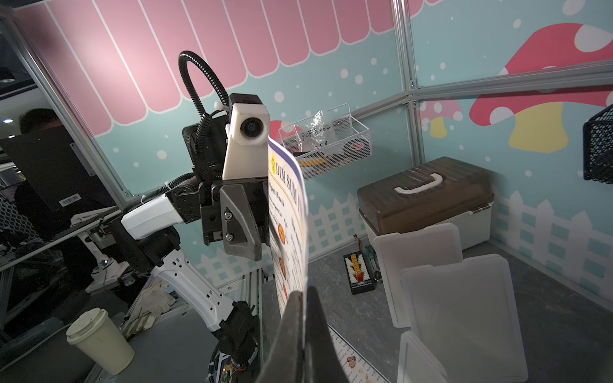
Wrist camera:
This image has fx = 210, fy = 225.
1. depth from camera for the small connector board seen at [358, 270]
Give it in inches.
about 26.8 inches
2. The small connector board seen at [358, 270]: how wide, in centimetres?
about 7.1 centimetres
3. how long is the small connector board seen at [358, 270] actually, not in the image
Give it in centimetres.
about 13.3 centimetres
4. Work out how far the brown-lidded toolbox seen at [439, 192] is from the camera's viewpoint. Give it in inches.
about 22.4 inches
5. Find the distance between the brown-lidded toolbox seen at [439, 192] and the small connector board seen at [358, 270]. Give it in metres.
about 0.319 metres
